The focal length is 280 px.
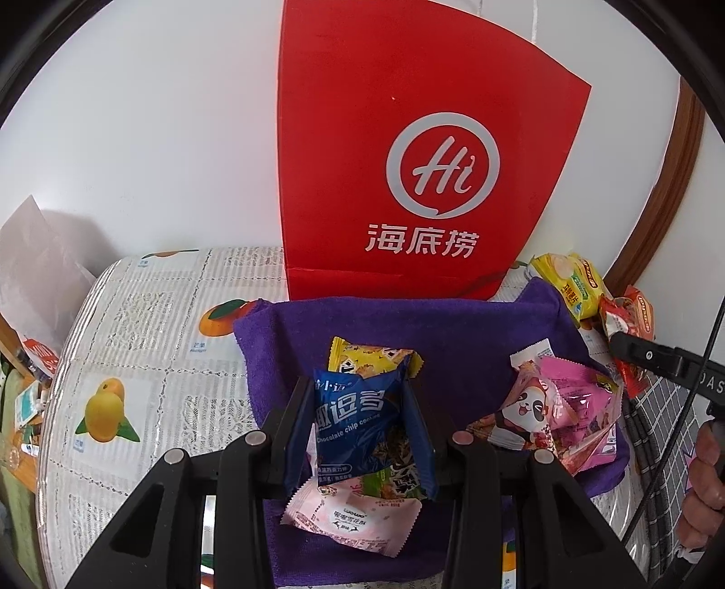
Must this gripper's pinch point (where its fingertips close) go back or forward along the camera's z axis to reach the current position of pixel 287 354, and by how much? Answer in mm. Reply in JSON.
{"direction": "forward", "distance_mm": 81}

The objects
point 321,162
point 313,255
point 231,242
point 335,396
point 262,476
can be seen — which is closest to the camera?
point 262,476

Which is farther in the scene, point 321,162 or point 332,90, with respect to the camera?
point 321,162

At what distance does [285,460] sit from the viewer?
0.07m

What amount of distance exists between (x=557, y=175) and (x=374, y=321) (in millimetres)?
209

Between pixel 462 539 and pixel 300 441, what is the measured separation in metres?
0.06

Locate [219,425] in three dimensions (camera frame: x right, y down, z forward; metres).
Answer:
(-0.107, 0.086, 0.186)

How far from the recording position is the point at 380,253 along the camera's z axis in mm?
222

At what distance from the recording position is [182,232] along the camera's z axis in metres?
0.29

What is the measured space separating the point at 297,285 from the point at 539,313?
0.865ft

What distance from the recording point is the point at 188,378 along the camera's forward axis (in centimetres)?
20.6

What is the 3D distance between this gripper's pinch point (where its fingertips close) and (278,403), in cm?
7.2

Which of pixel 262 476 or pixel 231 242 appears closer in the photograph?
pixel 262 476

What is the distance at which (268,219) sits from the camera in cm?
30.5

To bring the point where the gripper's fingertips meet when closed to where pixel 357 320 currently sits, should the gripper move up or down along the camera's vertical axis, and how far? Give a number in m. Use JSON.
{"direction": "up", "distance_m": 0.030}

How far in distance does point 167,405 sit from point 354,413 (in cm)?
17.8

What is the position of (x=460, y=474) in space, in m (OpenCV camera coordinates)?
(0.030, 0.046, 0.067)

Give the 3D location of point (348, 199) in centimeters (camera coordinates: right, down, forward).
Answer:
(-0.6, -8.0, 18.2)

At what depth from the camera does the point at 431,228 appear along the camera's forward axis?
0.672 ft

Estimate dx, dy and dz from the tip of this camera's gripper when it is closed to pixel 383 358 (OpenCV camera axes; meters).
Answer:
(0.017, -0.006, 0.052)

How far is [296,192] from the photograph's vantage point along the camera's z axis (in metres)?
0.17

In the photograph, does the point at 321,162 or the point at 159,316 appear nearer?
the point at 321,162

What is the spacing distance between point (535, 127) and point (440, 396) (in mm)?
229

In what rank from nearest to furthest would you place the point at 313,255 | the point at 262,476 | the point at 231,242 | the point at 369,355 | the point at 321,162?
the point at 262,476 < the point at 321,162 < the point at 369,355 < the point at 313,255 < the point at 231,242

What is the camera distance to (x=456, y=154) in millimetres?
155

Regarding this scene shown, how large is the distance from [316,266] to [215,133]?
0.19 m

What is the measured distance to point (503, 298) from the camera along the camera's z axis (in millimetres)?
326
